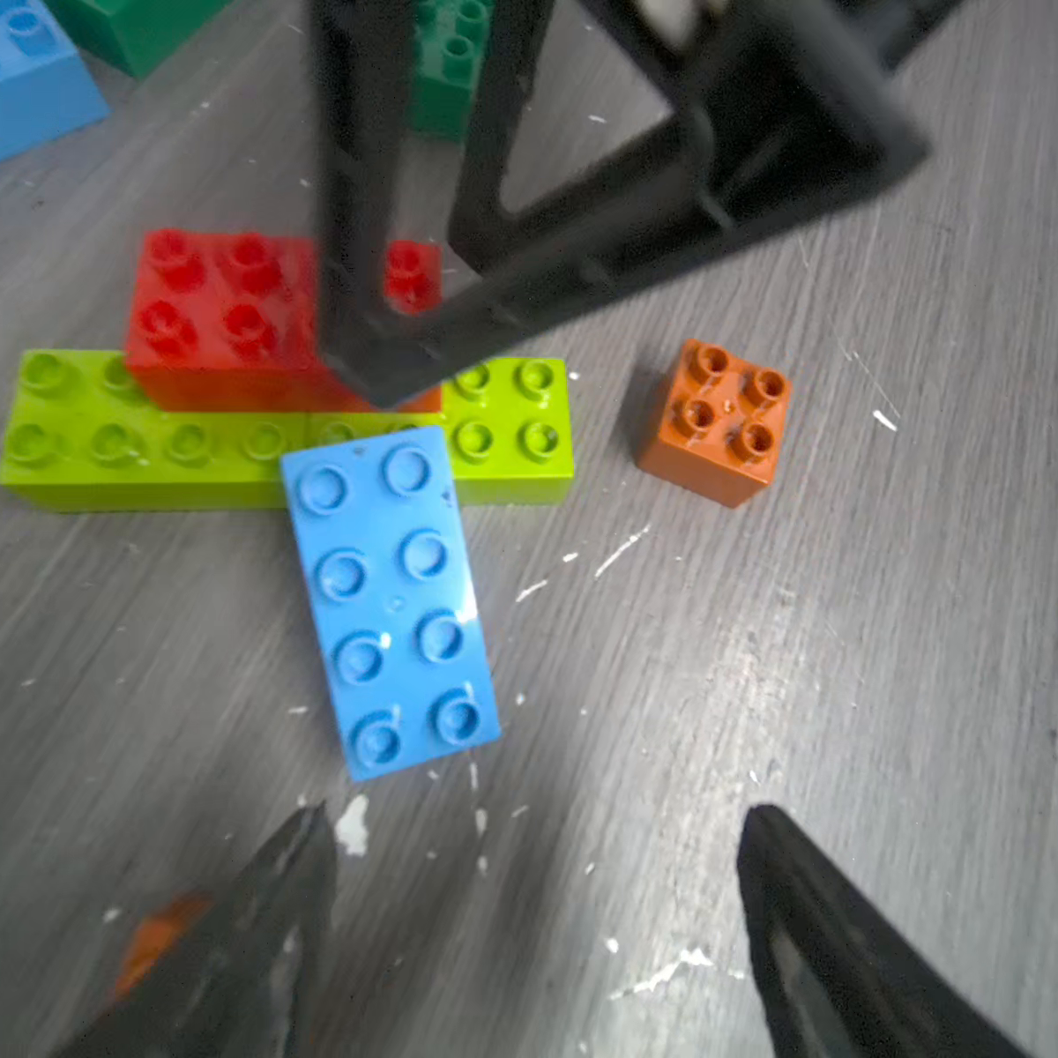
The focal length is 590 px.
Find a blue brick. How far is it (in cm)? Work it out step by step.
Pixel: (372, 494)
Edges: (360, 440), (426, 759)
Size in the image = sqrt((426 - 360)^2 + (759 - 440)^2) = 326 px
Real size ≈ 6.1 cm
Distance = focal length * real size / size in the image = 590 * 6.1 / 326 = 11.0 cm
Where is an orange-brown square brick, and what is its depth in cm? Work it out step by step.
Pixel: (713, 446)
Edges: (662, 400), (779, 450)
Size in the image = sqrt((779 - 662)^2 + (450 - 400)^2) = 127 px
Real size ≈ 3.2 cm
Distance = focal length * real size / size in the image = 590 * 3.2 / 127 = 14.9 cm
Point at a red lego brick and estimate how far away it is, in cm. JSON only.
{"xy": [225, 292], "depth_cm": 12.3}
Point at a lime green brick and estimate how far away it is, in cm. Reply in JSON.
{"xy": [95, 453], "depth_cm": 12.6}
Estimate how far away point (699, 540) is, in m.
0.166
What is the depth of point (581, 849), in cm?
13.7
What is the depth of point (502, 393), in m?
0.146
